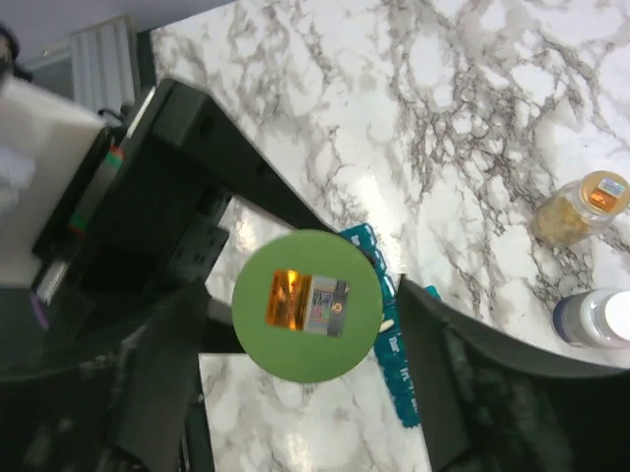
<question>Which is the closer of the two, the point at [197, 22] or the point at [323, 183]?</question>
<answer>It looks like the point at [323, 183] is nearer.</answer>
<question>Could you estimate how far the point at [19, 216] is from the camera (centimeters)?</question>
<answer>Its depth is about 11.1 centimetres.</answer>
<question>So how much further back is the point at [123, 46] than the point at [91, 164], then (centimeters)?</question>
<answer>My estimate is 43.7 centimetres.</answer>
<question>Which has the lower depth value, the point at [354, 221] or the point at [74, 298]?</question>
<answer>Going with the point at [74, 298].</answer>
